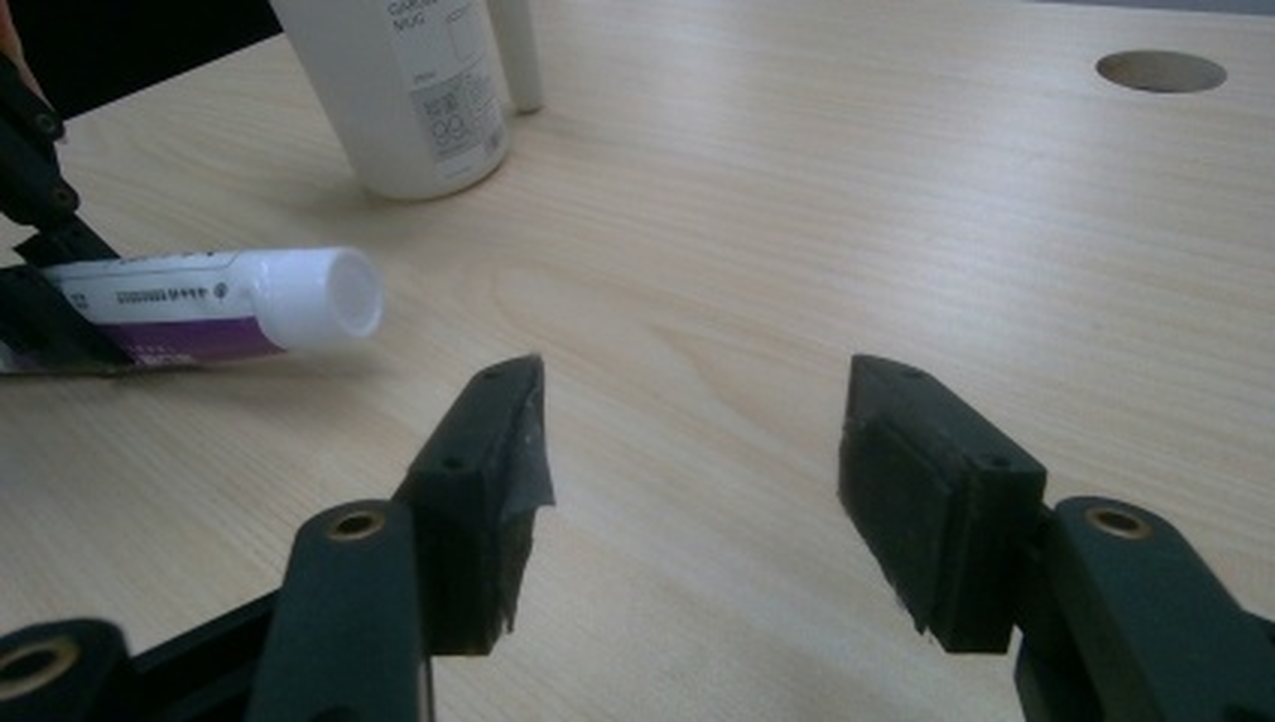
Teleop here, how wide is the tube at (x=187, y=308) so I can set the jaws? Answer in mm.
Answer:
32 mm.
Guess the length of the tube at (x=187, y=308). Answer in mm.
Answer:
90 mm.
